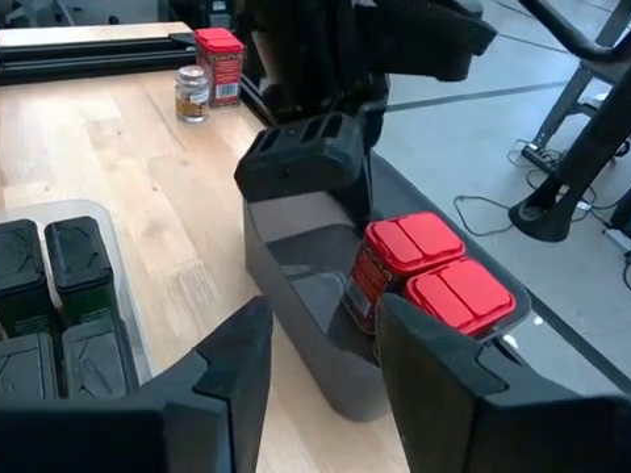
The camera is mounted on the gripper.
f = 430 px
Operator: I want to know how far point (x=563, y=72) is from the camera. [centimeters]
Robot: 368.0cm.
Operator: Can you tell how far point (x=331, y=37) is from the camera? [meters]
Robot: 0.216m.
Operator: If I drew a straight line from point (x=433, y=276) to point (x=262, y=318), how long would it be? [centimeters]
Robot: 21.8cm.
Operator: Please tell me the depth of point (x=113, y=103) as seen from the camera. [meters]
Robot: 0.520m.
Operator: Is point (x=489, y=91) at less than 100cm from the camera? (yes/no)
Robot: No.
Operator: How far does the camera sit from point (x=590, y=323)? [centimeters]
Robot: 165.4cm.
